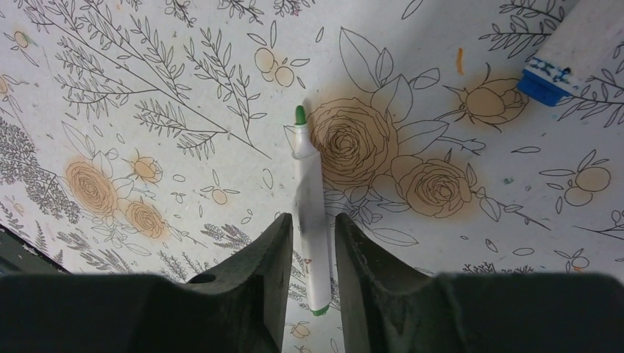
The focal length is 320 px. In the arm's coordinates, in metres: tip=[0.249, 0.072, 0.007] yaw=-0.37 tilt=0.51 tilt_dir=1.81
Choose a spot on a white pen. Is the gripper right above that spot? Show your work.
White pen: at (308, 212)
Where the gripper would land: (313, 219)
Gap right in the image ≈ -0.001 m
Gap up in the image ≈ 0.005 m
Image right, in the arm's axes = (cos(yaw), sin(yaw)) = (cos(-0.37), sin(-0.37)) = (0.932, -0.362)
Image up, in the arm's axes = (-sin(yaw), cos(yaw)) = (0.362, 0.932)
Move = gap right × image right + gap up × image up = -0.001 × (0.932, -0.362) + 0.005 × (0.362, 0.932) = (0.001, 0.005) m
Target = tip + move = (0.249, 0.072) + (0.001, 0.005) = (0.250, 0.077) m
Distance to move = √(0.001² + 0.005²) = 0.005 m
Lined up (within 0.02 m)? 0.005 < 0.02, so yes
